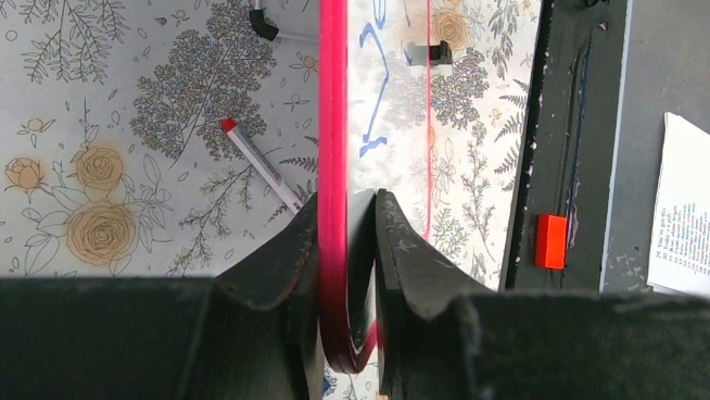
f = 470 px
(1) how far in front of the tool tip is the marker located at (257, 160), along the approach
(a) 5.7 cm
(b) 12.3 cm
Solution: (b)
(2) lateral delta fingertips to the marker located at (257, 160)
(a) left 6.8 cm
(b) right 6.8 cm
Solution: (a)
